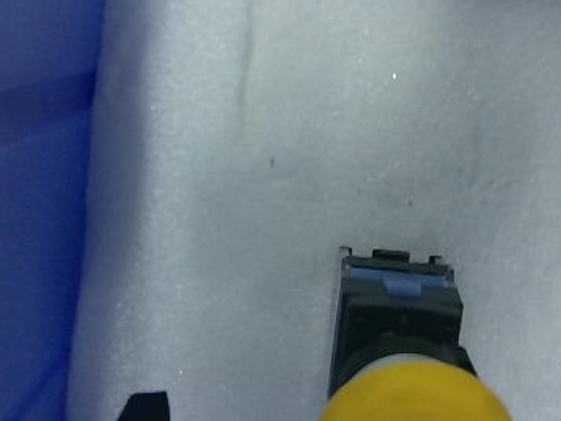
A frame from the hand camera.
the point at 216,385 distance from lens (centimetres) ... 22.5
measured distance the point at 467,343 to the point at 216,385 (centimetres) ... 7.5
depth to the point at 530,336 (centimetres) ... 21.3
depth at the point at 349,237 (centimetres) ... 20.7
the point at 271,307–the point at 421,35 distance (centimetres) ... 8.8
distance from camera to the point at 271,307 (centimetres) ... 21.6
sensor-to-point at 421,35 distance (centimetres) ... 18.8
the point at 269,253 observed depth (centimetres) ... 21.1
